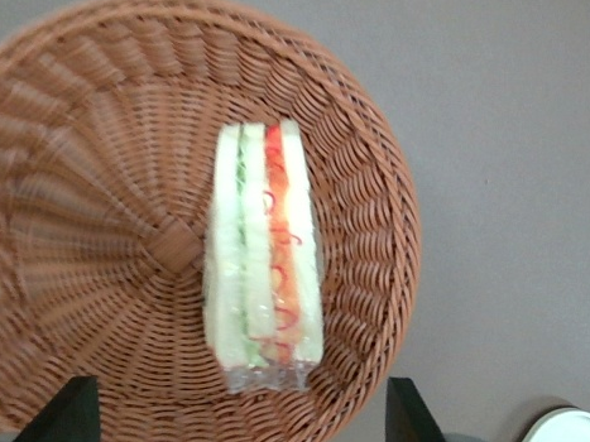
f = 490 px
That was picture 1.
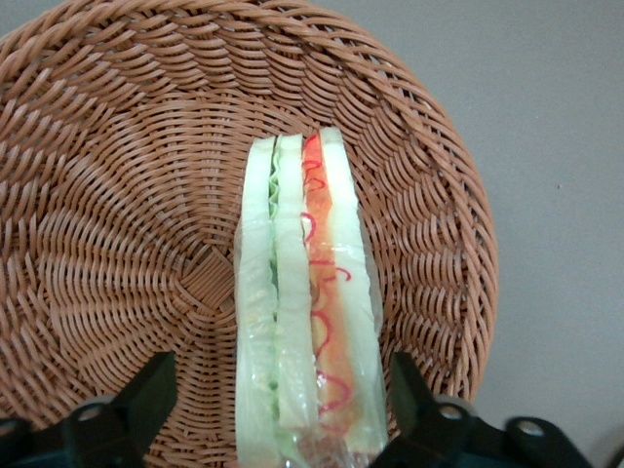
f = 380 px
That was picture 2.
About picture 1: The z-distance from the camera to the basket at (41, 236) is 31.0 centimeters.
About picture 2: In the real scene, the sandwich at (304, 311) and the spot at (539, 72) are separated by 20.6 centimeters, point to point.
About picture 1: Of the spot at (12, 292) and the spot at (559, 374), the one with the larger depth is the spot at (559, 374).
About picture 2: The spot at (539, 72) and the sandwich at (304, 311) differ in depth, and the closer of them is the sandwich at (304, 311).
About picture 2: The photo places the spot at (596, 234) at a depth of 23.7 centimeters.
